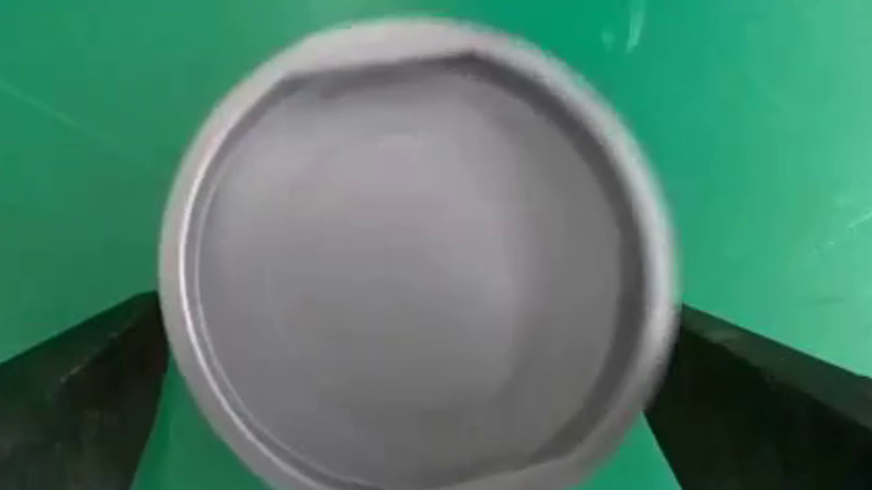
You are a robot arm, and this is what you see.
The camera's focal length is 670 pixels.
| Camera frame vertical offset sign from the gripper axis for the can | up |
